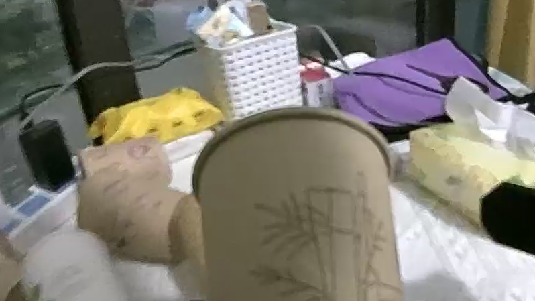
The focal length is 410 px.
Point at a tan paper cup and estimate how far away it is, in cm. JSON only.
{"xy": [301, 265], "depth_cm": 9.6}
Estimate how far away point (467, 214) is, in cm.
31.2
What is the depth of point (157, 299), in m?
0.281
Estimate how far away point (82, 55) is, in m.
0.430
